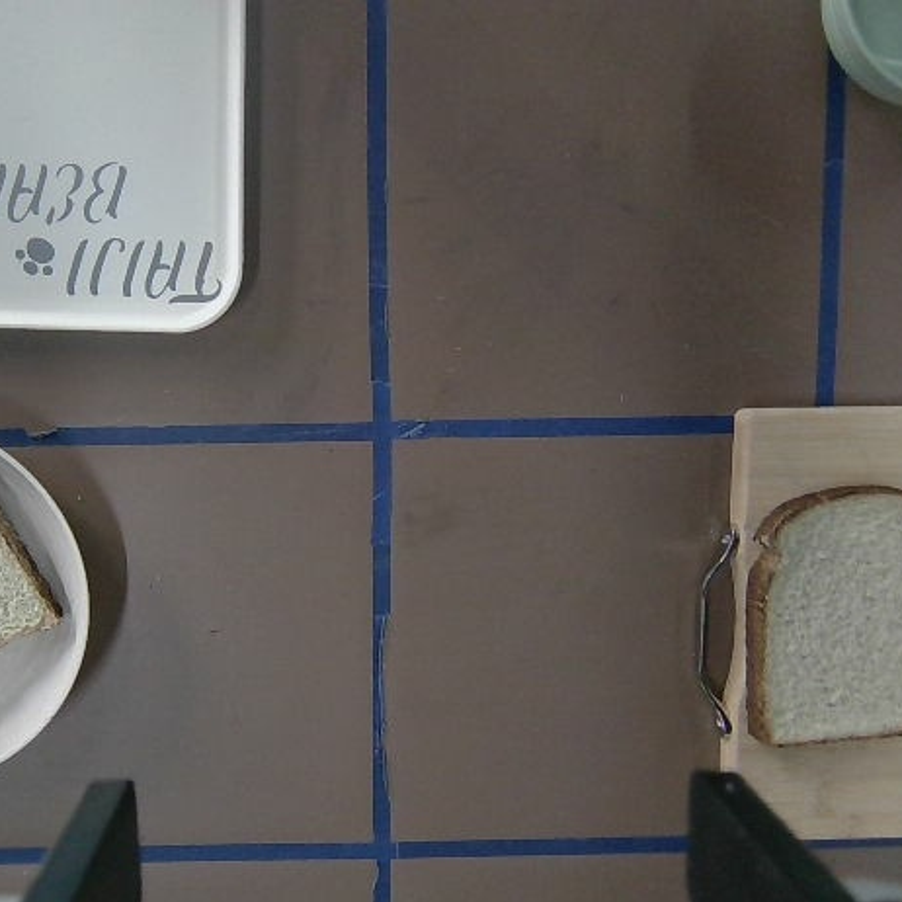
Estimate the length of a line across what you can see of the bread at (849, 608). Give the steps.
Actual span ≈ 13.3 cm
Edge pixels: (844, 489), (855, 736)
Span in the image = √((855 - 844)² + (736 - 489)²) = 247 px
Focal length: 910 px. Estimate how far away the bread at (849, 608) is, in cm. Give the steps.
Depth = focal length × actual span / span in the image = 910 × 13.3 / 247 = 49.0 cm
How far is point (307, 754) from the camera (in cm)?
50.7
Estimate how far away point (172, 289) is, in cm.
47.3
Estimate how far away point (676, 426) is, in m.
0.48
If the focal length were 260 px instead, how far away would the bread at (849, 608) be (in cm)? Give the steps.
Depth = focal length × actual span / span in the image = 260 × 13.3 / 247 = 14.0 cm
